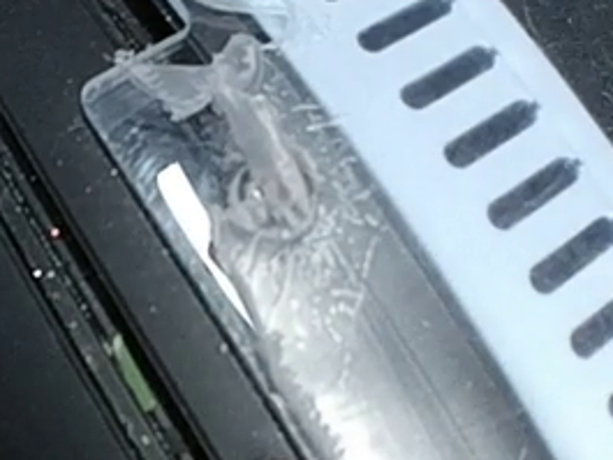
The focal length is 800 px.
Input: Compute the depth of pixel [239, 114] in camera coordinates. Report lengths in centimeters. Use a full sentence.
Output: The camera is separated from pixel [239, 114] by 10.7 centimeters.
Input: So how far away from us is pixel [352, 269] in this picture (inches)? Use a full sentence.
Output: The camera is separated from pixel [352, 269] by 4.3 inches.
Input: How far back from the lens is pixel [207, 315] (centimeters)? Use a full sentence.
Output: The range from the camera to pixel [207, 315] is 10.5 centimeters.
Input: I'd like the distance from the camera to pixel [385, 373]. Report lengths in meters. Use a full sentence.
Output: Pixel [385, 373] sits 0.105 meters from the camera.
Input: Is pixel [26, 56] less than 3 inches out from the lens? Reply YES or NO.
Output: NO
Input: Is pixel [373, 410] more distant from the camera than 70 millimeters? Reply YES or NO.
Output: YES
